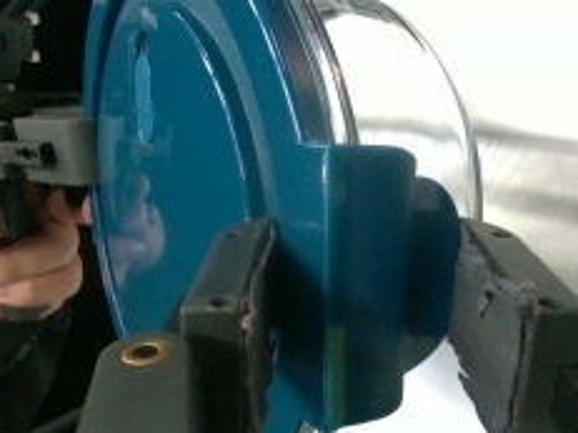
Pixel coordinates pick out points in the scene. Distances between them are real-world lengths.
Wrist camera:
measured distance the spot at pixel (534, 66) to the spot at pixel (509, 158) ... 4.5 inches.
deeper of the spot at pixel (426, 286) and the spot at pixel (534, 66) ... The spot at pixel (534, 66).
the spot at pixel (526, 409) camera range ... 2.8 inches.
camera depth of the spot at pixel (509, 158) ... 16.9 inches.
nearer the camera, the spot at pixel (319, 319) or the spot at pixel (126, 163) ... The spot at pixel (319, 319).
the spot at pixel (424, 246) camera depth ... 4.0 inches.
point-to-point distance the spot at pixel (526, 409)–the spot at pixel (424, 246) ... 1.4 inches.
